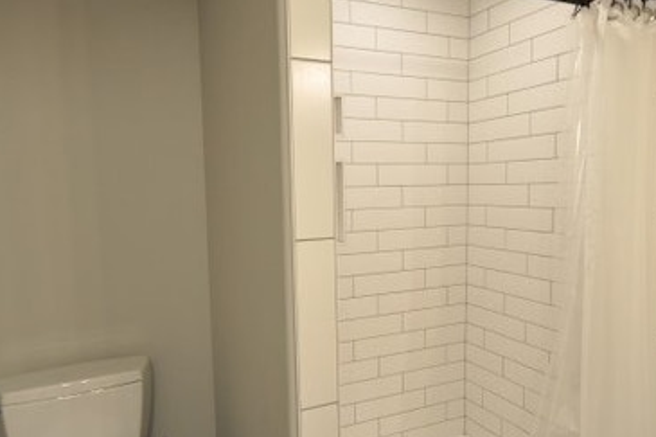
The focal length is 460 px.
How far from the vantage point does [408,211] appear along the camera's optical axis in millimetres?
2245

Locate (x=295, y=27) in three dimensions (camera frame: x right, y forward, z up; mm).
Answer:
(-70, 1008, 414)

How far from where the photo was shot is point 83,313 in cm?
179

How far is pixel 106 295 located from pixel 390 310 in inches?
49.2

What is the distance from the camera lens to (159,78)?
183 cm

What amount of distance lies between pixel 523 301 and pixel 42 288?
1981mm

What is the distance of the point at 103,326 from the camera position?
5.95ft

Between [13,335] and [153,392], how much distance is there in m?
0.55

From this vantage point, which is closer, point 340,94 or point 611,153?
point 611,153

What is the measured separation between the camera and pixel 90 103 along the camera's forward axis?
1.76 metres

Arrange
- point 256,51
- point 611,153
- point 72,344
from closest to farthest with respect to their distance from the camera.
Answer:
point 256,51, point 611,153, point 72,344

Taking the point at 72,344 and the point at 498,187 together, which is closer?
the point at 72,344

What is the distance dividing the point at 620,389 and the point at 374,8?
1.80m

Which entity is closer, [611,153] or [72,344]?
[611,153]

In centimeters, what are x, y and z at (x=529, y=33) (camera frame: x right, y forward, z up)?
(88, 200, 80)

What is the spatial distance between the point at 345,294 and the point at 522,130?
3.57 feet

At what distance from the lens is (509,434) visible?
218cm

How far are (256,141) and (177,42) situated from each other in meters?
0.89

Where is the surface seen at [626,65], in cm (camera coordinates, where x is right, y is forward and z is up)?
(96, 147, 49)

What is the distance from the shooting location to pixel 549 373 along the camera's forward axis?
1.60 metres

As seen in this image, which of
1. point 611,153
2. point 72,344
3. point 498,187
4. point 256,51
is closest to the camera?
point 256,51

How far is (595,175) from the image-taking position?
1483 millimetres

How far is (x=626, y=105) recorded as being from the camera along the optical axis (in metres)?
1.47
